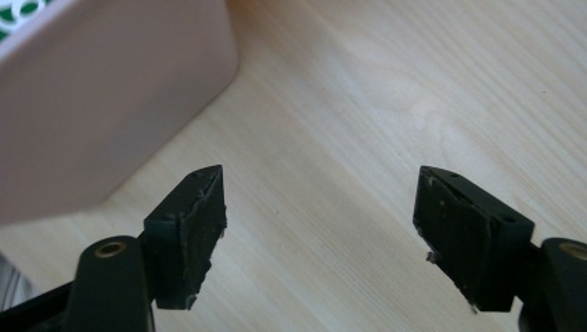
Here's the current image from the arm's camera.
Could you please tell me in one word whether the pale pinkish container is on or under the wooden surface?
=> On
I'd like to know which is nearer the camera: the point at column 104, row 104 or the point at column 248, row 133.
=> The point at column 104, row 104
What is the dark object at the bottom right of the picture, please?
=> A gripper finger
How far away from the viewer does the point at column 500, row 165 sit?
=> About 20.3 centimeters
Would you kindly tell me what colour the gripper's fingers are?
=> Black
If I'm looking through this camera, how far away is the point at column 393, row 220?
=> About 19.7 centimeters
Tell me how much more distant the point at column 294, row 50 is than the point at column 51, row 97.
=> About 10.8 centimeters
